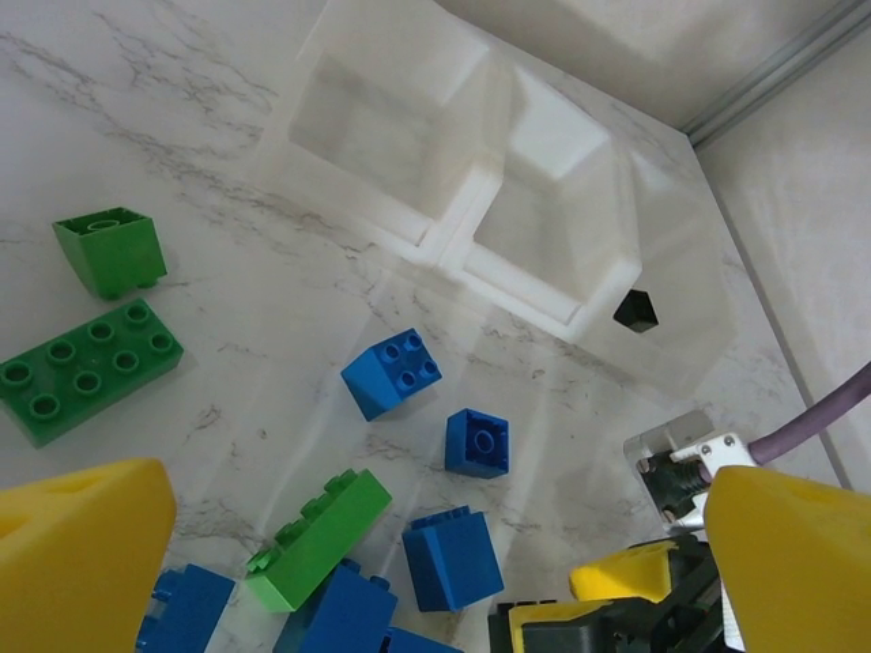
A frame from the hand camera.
Which is farther from the fingertips of the gripper in this image, the green brick seen at (286, 572) or the green lego seen at (61, 381)?
=> green lego
In the picture, would the green lego seen at (61, 381) be moved right or left to get to the studded blue brick seen at (398, 366)?
=> right
On screen, must the studded blue brick seen at (398, 366) move down or up to reach the green brick seen at (286, 572)?
=> down
